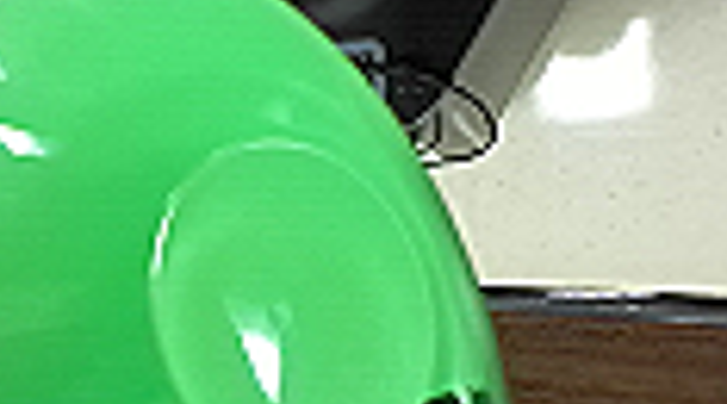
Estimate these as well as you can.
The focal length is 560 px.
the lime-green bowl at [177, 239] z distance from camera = 0.184 m
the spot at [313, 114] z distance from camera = 0.136 m
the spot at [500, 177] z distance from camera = 0.787 m
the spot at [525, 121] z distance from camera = 0.747 m
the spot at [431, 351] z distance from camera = 0.144 m
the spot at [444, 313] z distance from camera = 0.115 m
